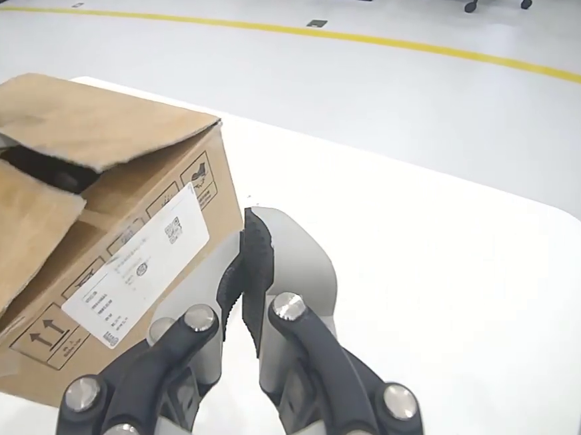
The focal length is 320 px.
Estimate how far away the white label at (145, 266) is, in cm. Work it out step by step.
Real size ≈ 12.8 cm
Endpoints: (86, 328), (201, 209)
Apparent size = √((201 - 86)² + (328 - 209)²) = 165 px
Depth = focal length · real size / apparent size = 320 · 12.8 / 165 = 24.8 cm
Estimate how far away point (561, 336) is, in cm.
26.7
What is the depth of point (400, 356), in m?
0.281
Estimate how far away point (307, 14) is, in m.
2.198
